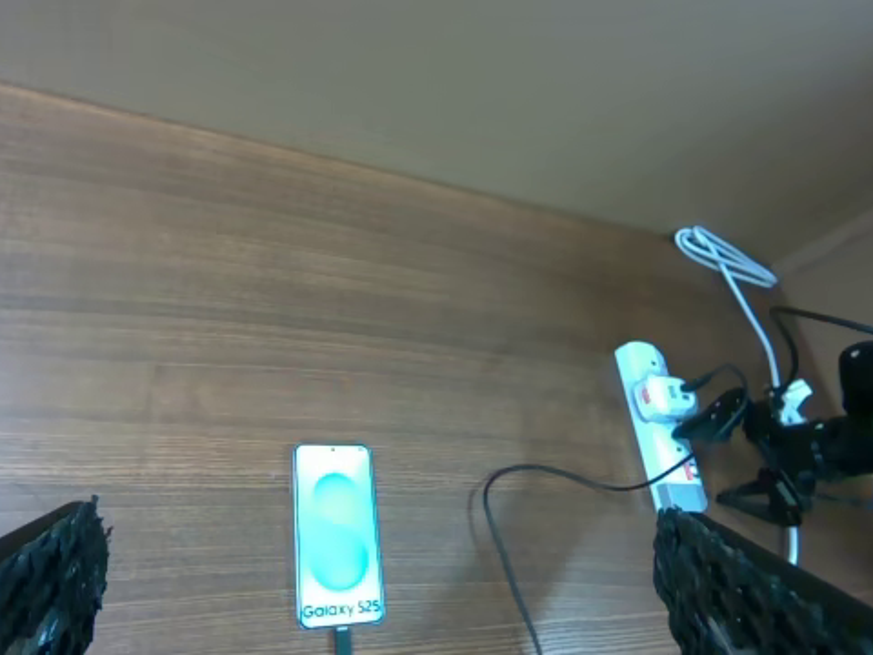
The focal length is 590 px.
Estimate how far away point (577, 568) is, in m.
0.57
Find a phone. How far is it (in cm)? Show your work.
Location: (339, 557)
Edge pixels: (295, 536), (377, 533)
Span in the image = sqrt((377 - 295)^2 + (536 - 533)^2) = 82 px
True span: about 6.9 cm
Distance from the camera = focal length * true span / span in the image = 590 * 6.9 / 82 = 49.6 cm
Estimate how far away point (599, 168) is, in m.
0.75
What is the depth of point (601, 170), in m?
0.76
